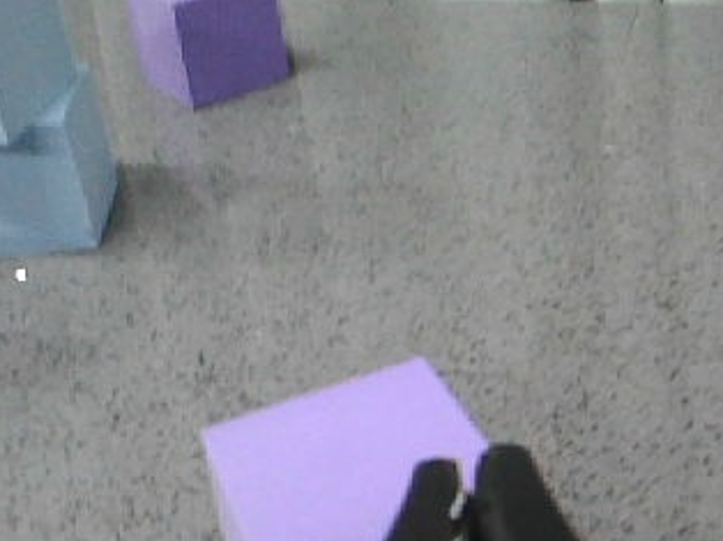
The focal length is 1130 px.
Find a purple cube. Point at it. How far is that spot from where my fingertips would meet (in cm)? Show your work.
Where the fingertips would meet: at (491, 540), depth ≈ 11.7 cm
Purple cube: at (206, 12), depth ≈ 57.7 cm
Ahead = object depth − fingertip depth = 57.7 − 11.7 = 46.0 cm
Right of the fingertips ≈ -13.3 cm
Down from the fingertips ≈ -14.2 cm
Total distance = √(ahead² + right² + down²) = √(46.0² + (-13.3)² + (-14.2)²) = 49.9 cm
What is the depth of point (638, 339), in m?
0.41
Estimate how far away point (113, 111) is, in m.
0.60
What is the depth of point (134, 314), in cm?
43.4
